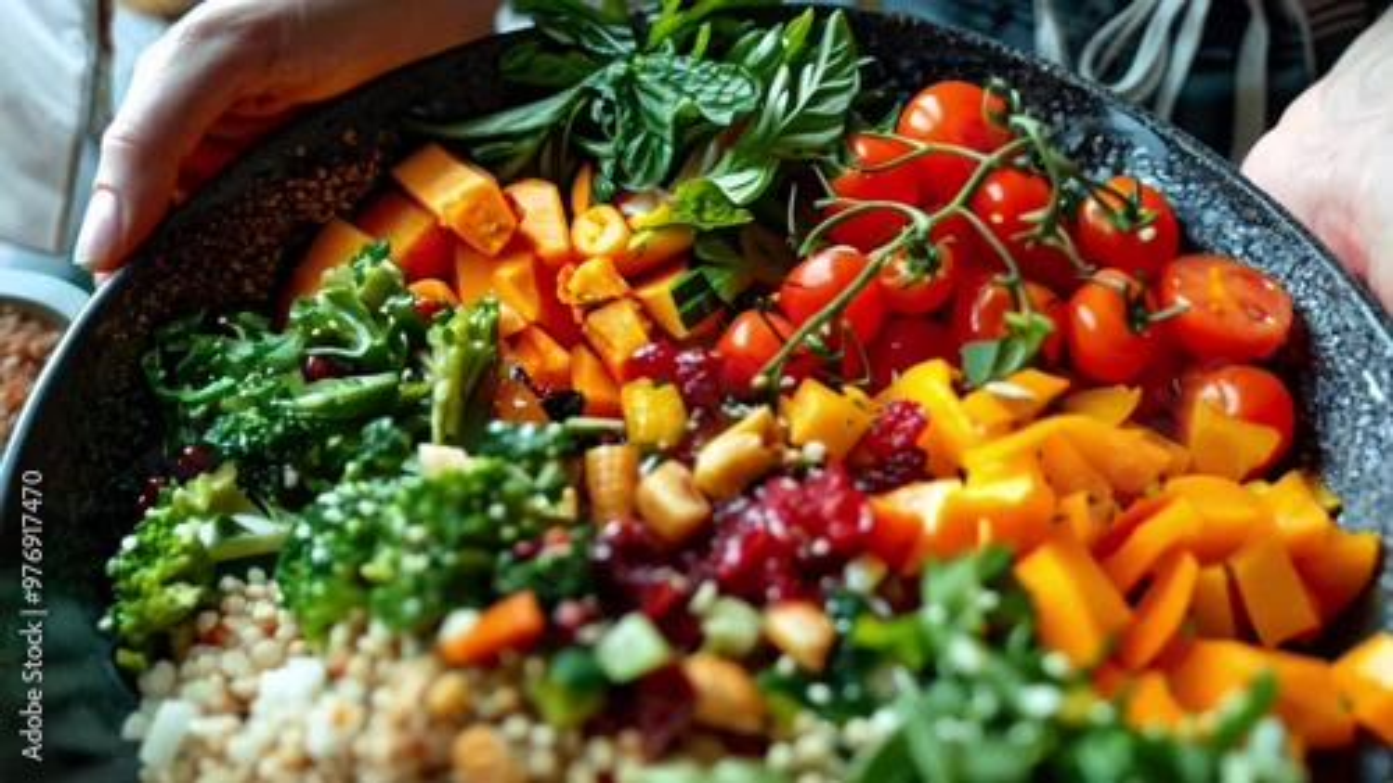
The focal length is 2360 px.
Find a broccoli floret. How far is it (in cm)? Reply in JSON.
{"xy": [416, 541], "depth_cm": 46.0}
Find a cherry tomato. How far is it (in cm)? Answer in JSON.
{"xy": [1224, 307], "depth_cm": 53.0}
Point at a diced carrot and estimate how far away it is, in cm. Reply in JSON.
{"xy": [458, 196], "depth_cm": 56.1}
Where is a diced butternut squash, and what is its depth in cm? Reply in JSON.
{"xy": [1071, 600], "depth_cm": 45.7}
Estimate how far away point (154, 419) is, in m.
0.544
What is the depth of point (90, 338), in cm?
53.1
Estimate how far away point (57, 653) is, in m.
0.500
